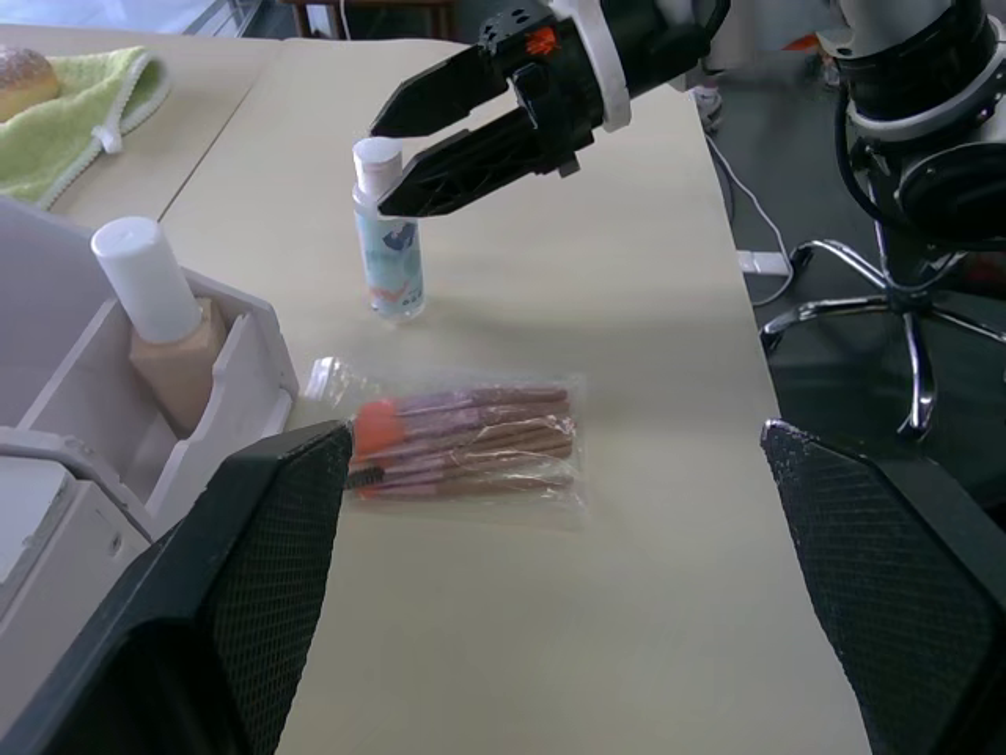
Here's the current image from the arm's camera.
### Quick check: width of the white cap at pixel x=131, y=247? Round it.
roughly 1 inch

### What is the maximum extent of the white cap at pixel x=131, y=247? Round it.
roughly 2 inches

